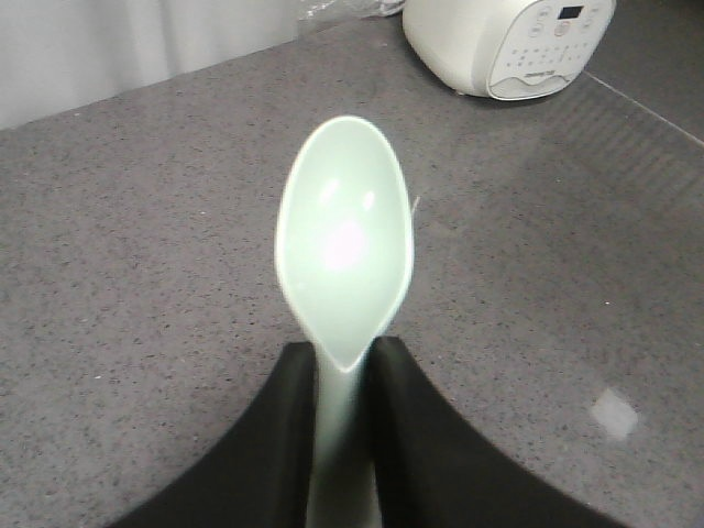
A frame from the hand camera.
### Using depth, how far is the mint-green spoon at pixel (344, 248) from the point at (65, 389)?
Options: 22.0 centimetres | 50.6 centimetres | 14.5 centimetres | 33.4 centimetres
33.4 centimetres

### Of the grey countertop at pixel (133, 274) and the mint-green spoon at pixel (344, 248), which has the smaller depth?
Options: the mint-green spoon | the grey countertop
the mint-green spoon

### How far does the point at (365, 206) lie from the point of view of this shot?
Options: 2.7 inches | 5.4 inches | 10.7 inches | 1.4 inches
5.4 inches

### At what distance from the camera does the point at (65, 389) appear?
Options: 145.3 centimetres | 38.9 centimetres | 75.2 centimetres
38.9 centimetres

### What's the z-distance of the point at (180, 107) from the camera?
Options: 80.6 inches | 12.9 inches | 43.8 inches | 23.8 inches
23.8 inches

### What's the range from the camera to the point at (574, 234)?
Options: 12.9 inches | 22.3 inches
22.3 inches

